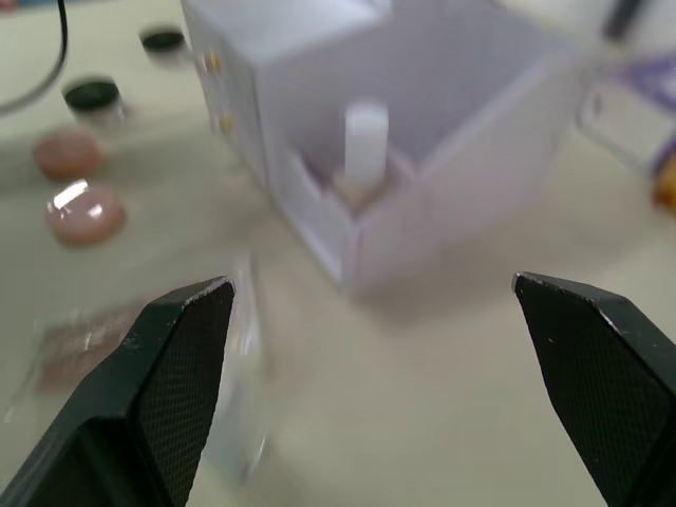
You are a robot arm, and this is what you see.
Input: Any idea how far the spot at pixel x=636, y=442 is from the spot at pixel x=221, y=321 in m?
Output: 0.078 m
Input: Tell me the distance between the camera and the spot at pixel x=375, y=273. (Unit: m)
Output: 0.290 m
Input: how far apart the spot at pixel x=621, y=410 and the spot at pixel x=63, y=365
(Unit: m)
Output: 0.288 m
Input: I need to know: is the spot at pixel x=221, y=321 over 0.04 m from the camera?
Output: yes
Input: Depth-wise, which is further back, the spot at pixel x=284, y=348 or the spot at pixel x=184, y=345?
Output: the spot at pixel x=284, y=348
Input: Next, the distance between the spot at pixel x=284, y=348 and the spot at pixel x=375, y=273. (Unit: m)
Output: 0.080 m
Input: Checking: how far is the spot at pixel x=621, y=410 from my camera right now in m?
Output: 0.065 m
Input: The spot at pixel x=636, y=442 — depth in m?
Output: 0.062 m
